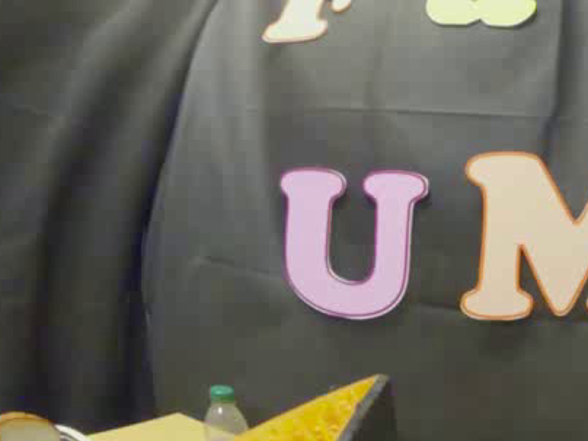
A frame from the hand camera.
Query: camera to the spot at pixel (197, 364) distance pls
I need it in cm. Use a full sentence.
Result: The spot at pixel (197, 364) sits 99.8 centimeters from the camera.
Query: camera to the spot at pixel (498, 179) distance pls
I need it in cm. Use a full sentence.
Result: The spot at pixel (498, 179) sits 69.9 centimeters from the camera.
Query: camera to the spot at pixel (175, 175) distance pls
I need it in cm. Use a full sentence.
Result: The spot at pixel (175, 175) sits 110.1 centimeters from the camera.
